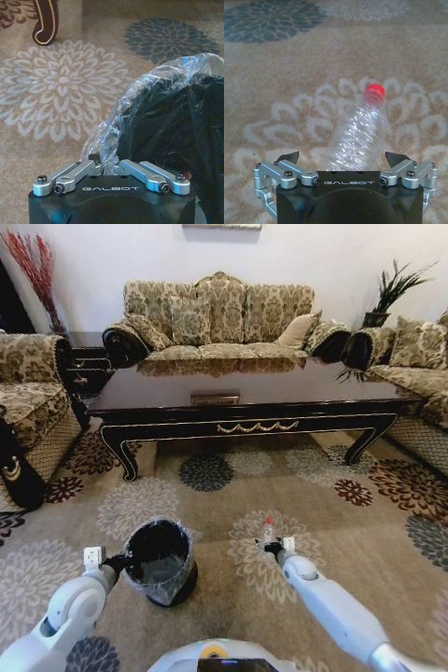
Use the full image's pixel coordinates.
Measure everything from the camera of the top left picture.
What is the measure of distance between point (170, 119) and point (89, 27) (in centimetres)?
74.8

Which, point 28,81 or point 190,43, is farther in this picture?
point 190,43

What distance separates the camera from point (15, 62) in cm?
67.1

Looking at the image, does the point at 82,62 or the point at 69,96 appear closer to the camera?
the point at 69,96

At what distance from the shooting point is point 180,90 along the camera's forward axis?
0.217m

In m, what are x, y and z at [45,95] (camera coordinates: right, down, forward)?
(-0.196, -0.049, 0.596)

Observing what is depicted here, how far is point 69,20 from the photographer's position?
0.888 metres

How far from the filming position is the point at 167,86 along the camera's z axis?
0.701ft

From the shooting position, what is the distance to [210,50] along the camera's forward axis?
33.62 inches

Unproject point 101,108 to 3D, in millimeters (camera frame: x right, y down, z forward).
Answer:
(-31, -10, 590)

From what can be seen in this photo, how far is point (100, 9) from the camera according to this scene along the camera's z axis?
978 mm

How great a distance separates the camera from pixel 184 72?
216mm

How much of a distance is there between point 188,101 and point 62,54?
0.600 metres

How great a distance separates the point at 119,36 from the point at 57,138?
1.736 feet

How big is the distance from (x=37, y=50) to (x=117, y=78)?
315 mm

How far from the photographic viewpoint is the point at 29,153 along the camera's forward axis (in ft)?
1.557

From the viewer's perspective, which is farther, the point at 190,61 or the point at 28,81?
the point at 28,81
